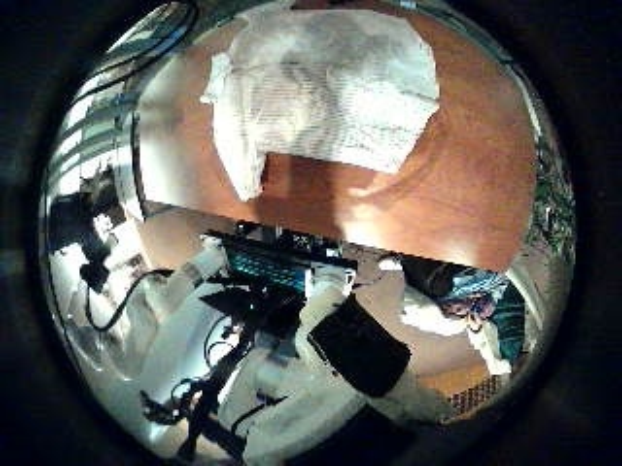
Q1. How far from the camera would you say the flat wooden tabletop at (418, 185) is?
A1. Seen from the camera, the flat wooden tabletop at (418, 185) lies at a depth of 20.6 cm.

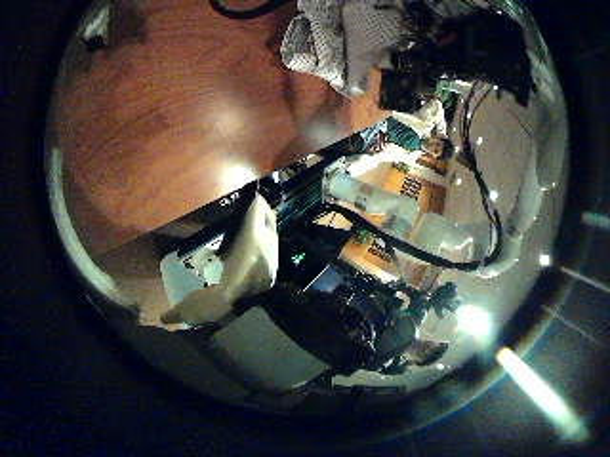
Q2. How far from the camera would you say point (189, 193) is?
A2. Seen from the camera, point (189, 193) lies at a depth of 15.1 cm.

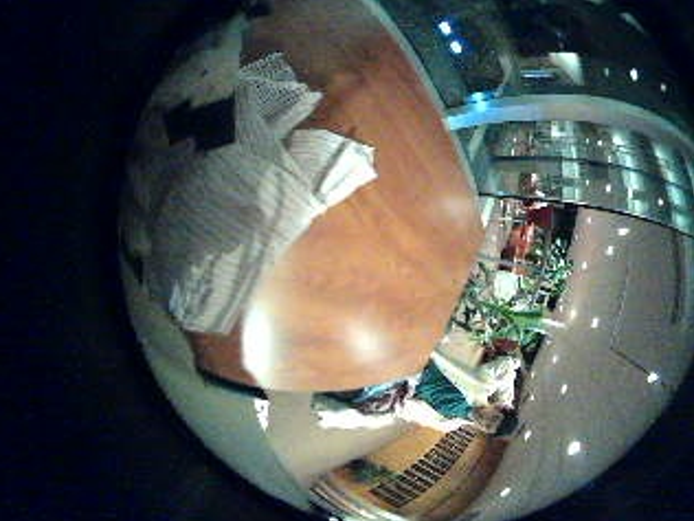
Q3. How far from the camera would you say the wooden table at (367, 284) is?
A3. Seen from the camera, the wooden table at (367, 284) lies at a depth of 28.2 cm.

